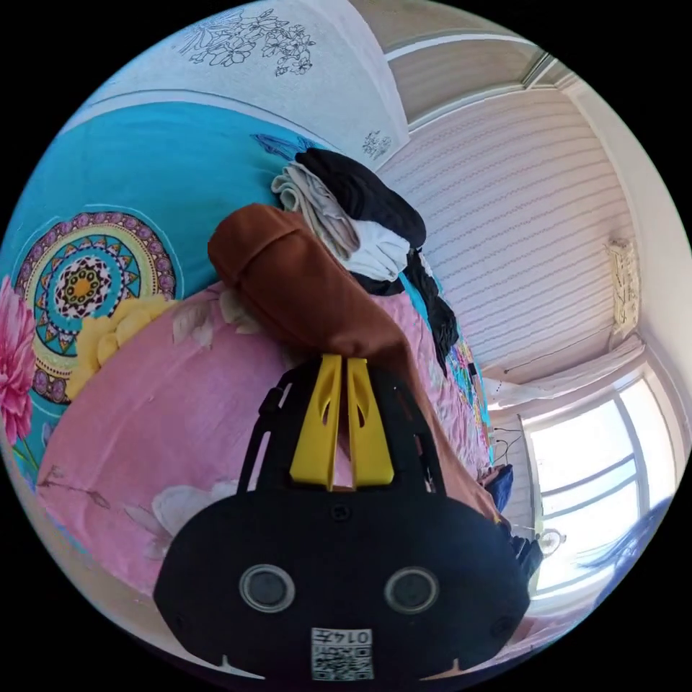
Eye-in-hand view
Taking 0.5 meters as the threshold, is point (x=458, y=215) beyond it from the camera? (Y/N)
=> Y
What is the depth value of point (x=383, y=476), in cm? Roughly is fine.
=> ~6 centimeters
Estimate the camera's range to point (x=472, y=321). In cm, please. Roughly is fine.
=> ~185 centimeters
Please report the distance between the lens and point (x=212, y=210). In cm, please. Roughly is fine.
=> ~20 centimeters
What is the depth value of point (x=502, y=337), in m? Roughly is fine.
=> ~1.80 meters
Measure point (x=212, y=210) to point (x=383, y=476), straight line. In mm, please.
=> ~341 millimeters
